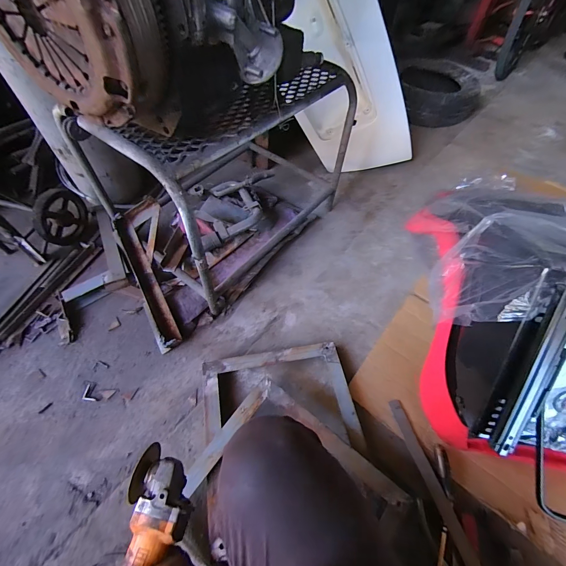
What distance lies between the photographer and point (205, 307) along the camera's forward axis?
901 mm

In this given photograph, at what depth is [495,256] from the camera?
24.65 inches

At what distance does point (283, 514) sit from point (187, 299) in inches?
27.49

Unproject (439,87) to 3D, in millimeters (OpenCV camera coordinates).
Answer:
(958, -1201, 1789)

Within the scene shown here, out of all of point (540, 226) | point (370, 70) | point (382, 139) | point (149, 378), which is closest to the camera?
point (540, 226)

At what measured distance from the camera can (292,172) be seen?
4.277 ft

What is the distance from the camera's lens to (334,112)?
119.5cm

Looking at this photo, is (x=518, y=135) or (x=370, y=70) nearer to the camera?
(x=370, y=70)

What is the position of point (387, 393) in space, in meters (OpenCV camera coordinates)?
(0.280, 0.296, 0.783)

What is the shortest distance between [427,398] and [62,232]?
4.066 feet

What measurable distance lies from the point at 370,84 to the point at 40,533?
5.316 feet

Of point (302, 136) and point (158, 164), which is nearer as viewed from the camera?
point (158, 164)

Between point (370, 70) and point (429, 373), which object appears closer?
point (429, 373)

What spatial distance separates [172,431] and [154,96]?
2.411 ft

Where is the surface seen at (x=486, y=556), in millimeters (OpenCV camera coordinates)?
(413, 557, 594)

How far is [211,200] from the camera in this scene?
3.611 ft

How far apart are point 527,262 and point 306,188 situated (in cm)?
96.8

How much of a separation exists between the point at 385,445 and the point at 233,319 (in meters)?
0.530

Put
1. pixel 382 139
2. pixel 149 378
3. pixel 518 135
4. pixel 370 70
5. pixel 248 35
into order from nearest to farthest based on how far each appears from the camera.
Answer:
pixel 248 35, pixel 149 378, pixel 370 70, pixel 382 139, pixel 518 135

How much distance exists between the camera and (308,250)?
41.77 inches

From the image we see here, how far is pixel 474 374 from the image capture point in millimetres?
693

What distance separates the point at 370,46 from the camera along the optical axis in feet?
3.363

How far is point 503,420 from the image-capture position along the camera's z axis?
56.7 centimetres
